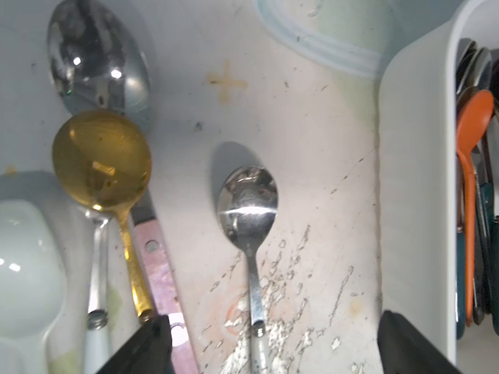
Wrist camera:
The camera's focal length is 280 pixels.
Which side of the orange spoon at (478, 109) do I put my fingers on to slide it farther from the gripper, right or left, in the camera view?
Answer: left
To put a marker next to the orange spoon at (478, 109) on the side nearest the silver spoon at (248, 193), should it go on the left or right of the orange spoon at (478, 109) in the photo?
Answer: left
Trimming the image upward from its lower edge, which of the orange spoon at (478, 109) or the silver spoon at (248, 193) is the first to be trimmed off?
Answer: the silver spoon
